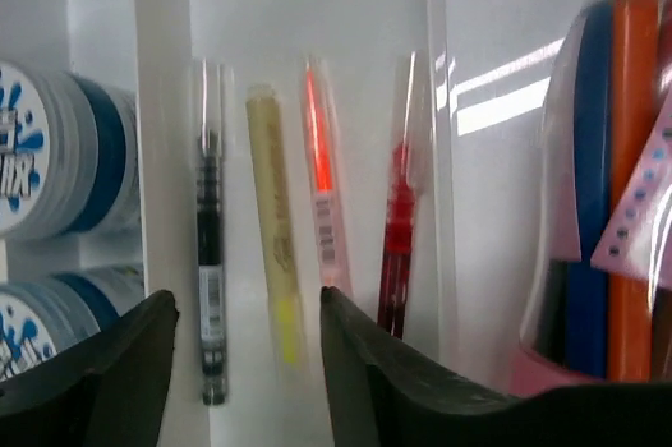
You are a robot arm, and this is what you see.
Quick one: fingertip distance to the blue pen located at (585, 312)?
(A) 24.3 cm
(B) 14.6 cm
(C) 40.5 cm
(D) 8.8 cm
(D) 8.8 cm
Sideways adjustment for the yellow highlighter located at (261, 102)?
Right: 0.4 cm
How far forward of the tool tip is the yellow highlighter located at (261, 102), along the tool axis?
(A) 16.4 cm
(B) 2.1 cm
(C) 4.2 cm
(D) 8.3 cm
(D) 8.3 cm
